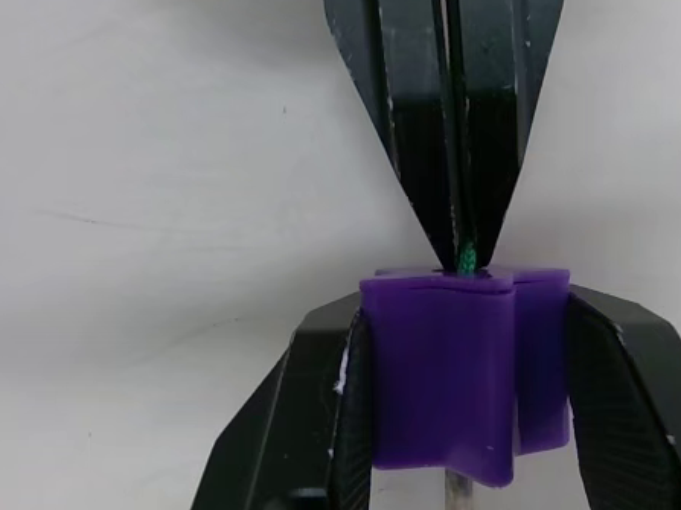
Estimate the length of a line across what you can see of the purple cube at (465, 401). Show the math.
Actual size ~ 2.9 cm
Endpoints: (465, 276), (465, 475)
Size in pixels = 475 - 276 = 199 px
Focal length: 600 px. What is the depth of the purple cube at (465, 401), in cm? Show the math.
Distance from the camera = focal length * actual size / size in pixels = 600 * 2.9 / 199 = 8.7 cm
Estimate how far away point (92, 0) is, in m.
0.100
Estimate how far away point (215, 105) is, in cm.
10.2
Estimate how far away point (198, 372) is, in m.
0.105
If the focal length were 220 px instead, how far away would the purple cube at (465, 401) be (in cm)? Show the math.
Distance from the camera = focal length * actual size / size in pixels = 220 * 2.9 / 199 = 3.2 cm
